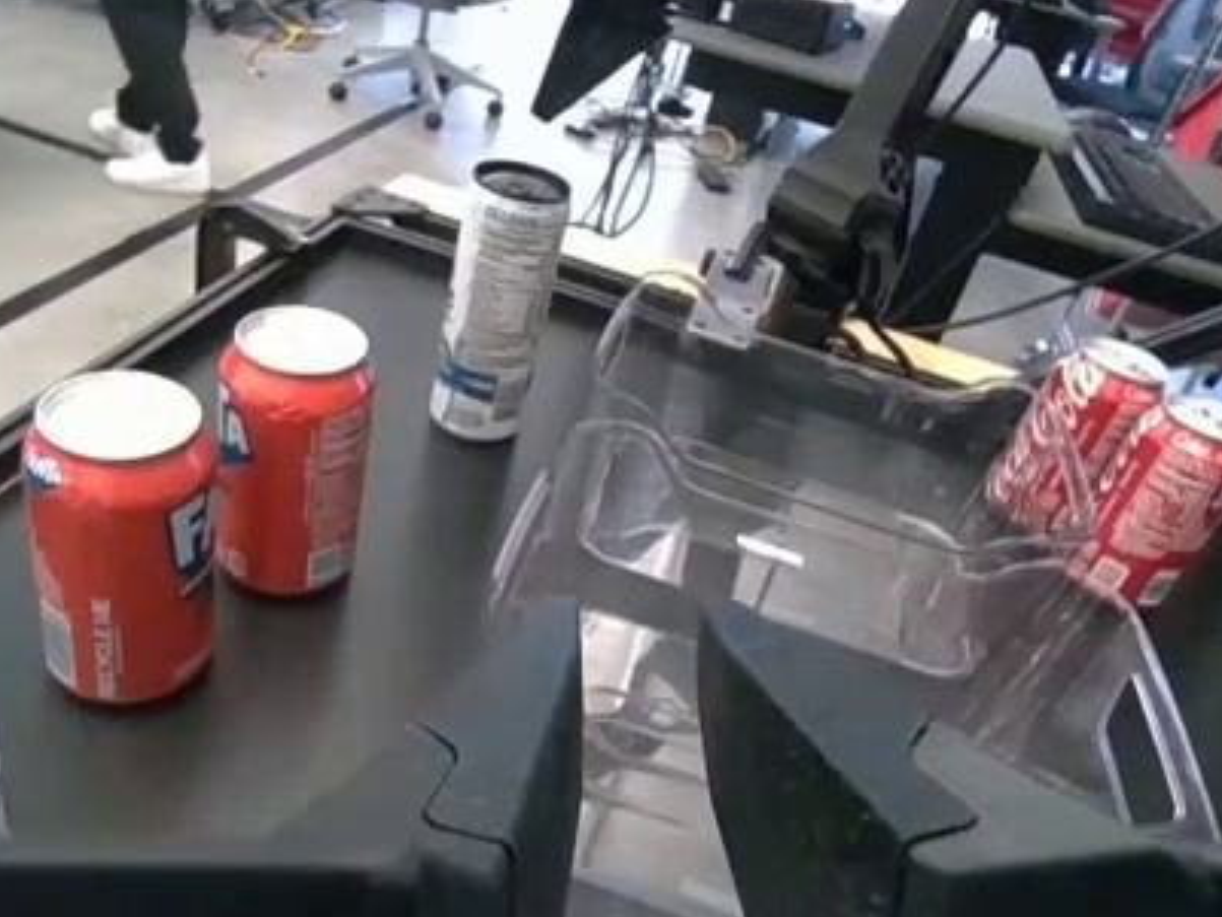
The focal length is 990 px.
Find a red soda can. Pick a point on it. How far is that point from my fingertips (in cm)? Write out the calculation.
Where the fingertips would meet: at (651, 649), depth ~ 11.0 cm
Red soda can: at (1177, 476), depth ~ 55.5 cm
Ahead = object depth - fingertip depth = 55.5 - 11.0 = 44.5 cm
Right of the fingertips ~ 34.0 cm
Down from the fingertips ~ -1.9 cm
Total distance = sqrt(ahead**2 + right**2 + down**2) = sqrt(44.5**2 + 34.0**2 + (-1.9)**2) = 56.0 cm
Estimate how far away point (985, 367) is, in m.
0.82
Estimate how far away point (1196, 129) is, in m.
2.50
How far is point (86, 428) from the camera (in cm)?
33.9
